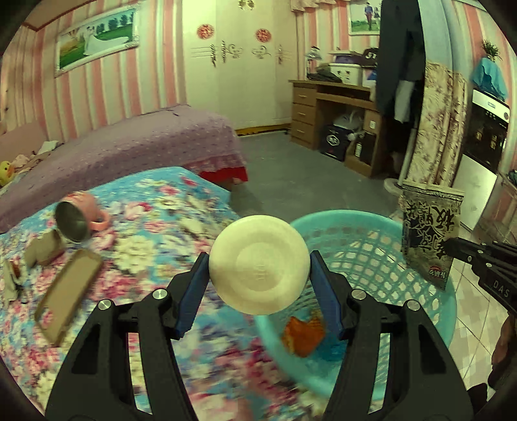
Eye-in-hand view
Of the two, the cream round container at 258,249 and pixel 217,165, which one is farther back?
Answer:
pixel 217,165
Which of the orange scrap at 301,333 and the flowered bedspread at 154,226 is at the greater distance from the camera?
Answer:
the orange scrap
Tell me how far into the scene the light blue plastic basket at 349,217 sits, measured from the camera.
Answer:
10.6 inches
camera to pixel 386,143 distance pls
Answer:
52.1 inches
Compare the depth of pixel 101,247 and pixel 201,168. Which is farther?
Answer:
pixel 201,168
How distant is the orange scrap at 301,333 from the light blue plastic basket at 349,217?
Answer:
8.8 inches
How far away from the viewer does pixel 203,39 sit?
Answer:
63.0 inches
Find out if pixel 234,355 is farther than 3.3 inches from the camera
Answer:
yes
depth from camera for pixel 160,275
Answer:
7.5 inches
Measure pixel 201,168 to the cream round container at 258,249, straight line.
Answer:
37.7 inches
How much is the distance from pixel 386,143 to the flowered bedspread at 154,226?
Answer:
66.3 inches
